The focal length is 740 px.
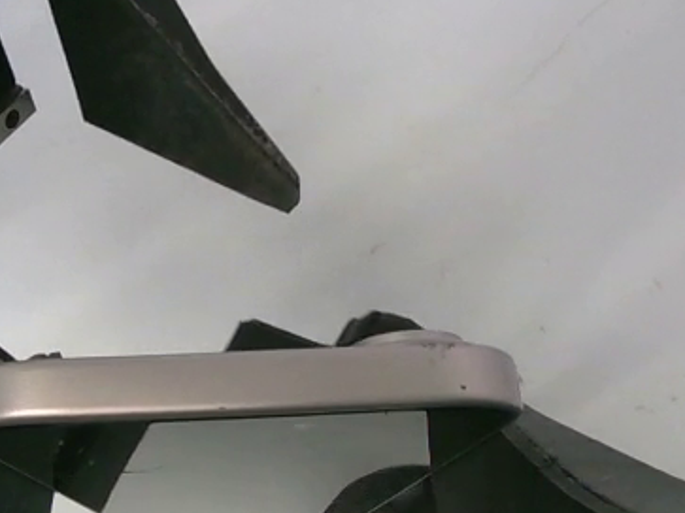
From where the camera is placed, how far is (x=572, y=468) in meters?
0.090

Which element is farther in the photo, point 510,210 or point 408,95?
point 408,95

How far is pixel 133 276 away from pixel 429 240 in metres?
0.178

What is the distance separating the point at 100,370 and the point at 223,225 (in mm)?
369

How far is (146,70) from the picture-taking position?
191mm

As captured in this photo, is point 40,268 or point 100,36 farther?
point 40,268

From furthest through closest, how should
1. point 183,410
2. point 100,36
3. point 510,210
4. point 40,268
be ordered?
point 40,268, point 510,210, point 100,36, point 183,410

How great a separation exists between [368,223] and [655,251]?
0.150 meters

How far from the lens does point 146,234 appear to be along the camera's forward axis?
452mm

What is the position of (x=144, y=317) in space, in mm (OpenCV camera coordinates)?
(-118, 37, 429)

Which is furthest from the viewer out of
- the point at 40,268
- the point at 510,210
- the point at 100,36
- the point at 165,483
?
the point at 40,268

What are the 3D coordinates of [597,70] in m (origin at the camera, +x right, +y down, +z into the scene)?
(0.146, -0.107, 0.452)

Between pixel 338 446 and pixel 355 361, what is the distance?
0.021 metres

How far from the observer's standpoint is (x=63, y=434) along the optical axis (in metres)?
0.085

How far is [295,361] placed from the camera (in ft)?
0.277

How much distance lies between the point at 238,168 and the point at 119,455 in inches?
4.66

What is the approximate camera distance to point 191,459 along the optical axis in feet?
0.327

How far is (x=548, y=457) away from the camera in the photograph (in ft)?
0.308

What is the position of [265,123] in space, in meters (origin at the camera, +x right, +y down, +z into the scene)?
(-0.050, -0.084, 0.472)

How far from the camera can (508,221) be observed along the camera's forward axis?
42.2 cm

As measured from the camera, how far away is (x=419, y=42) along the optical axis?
0.478m

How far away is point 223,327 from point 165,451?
0.329 meters
